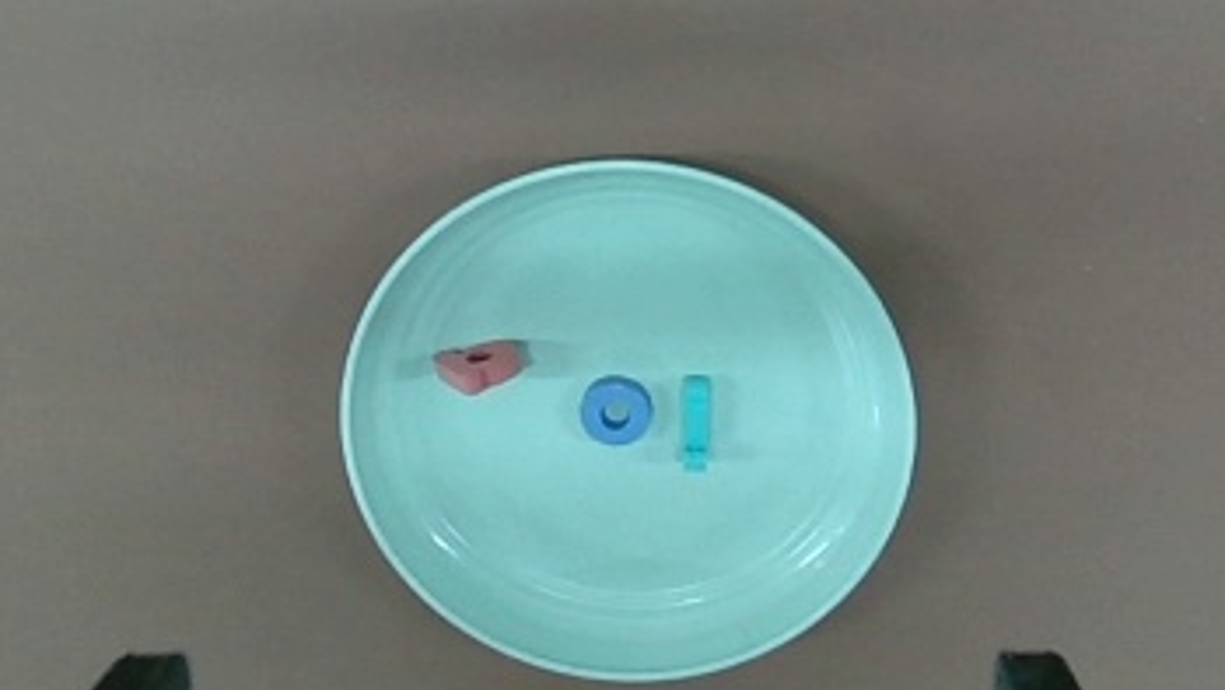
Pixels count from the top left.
how wide would u say the green plate is
19.7 cm
